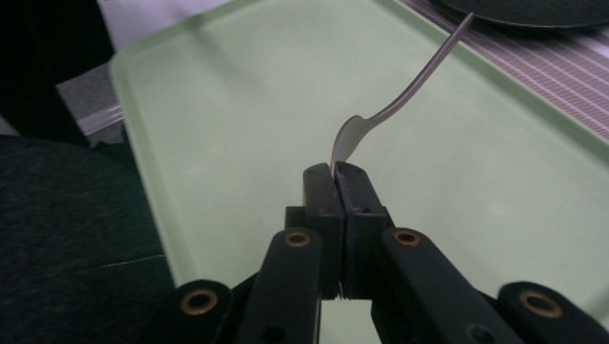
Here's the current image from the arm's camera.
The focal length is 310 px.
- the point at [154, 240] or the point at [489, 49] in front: the point at [154, 240]
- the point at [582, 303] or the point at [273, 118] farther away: the point at [273, 118]
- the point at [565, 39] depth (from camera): 258 mm
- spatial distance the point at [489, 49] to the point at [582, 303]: 201 mm
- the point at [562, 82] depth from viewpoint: 236 mm
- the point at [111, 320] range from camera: 172 mm
